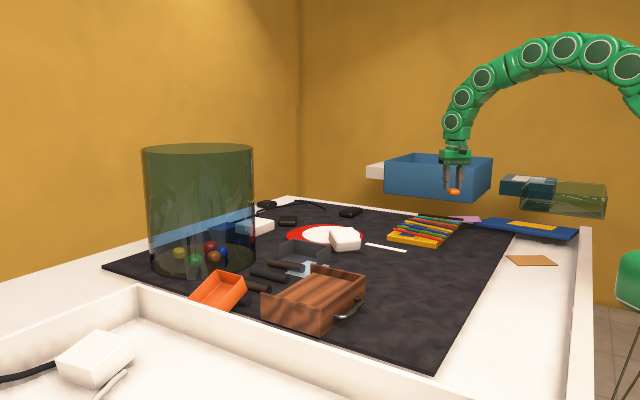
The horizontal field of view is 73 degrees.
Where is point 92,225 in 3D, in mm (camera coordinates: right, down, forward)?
(-1110, 124, 2130)

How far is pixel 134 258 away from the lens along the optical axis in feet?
4.519

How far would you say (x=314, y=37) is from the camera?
3344 mm

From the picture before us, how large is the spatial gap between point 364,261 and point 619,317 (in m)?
2.033

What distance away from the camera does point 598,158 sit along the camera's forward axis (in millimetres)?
2538

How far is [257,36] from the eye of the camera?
9.827 ft

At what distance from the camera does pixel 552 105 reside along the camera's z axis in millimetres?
2609

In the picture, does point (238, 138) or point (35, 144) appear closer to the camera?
point (35, 144)

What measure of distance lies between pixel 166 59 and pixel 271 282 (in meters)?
1.698

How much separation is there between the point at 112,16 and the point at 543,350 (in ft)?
7.300

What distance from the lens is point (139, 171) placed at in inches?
91.36

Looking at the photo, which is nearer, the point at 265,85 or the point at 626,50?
the point at 626,50

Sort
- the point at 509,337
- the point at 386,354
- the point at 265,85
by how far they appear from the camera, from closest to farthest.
1. the point at 386,354
2. the point at 509,337
3. the point at 265,85

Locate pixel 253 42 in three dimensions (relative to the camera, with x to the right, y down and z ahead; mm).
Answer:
(-452, -1071, 2968)

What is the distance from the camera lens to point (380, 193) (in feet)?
10.828

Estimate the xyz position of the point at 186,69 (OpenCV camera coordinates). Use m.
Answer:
(-0.767, -0.750, 2.508)

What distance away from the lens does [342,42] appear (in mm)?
3232

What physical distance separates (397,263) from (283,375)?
2.124 ft

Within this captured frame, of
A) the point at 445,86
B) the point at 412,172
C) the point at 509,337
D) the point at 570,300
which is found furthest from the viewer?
the point at 445,86

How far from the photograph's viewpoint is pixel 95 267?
4.394 feet

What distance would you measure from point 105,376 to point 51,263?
1.495 m

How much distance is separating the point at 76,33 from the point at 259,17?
1334 mm

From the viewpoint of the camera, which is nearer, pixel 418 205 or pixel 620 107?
pixel 620 107
